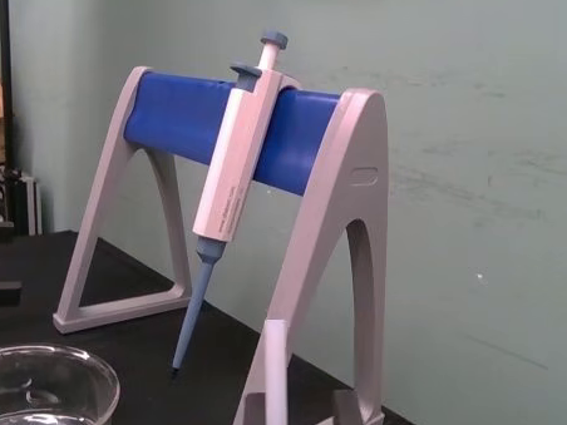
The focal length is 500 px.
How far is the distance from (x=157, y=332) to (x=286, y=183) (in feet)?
0.916

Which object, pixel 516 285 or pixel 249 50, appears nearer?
pixel 516 285

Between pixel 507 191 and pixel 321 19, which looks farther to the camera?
pixel 321 19

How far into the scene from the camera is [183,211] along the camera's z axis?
109.9cm

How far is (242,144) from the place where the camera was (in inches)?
13.15

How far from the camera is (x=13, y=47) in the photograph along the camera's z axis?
1.663 m

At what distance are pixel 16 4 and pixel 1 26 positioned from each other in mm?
751

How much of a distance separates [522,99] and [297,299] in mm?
454

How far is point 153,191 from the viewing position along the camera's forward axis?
45.95 inches

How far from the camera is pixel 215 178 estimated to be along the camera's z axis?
1.099ft

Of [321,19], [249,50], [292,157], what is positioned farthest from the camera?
[249,50]

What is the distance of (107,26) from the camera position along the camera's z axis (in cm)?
123.5

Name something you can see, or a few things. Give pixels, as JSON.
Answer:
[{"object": "rod", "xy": [276, 416]}]

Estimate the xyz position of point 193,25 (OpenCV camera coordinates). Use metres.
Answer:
(-0.181, -0.376, 1.006)

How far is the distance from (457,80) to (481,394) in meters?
0.425

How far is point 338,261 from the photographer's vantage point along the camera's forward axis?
31.96 inches

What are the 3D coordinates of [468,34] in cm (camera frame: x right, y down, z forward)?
(23.5, -22.6, 64.0)

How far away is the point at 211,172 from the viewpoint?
33.8cm
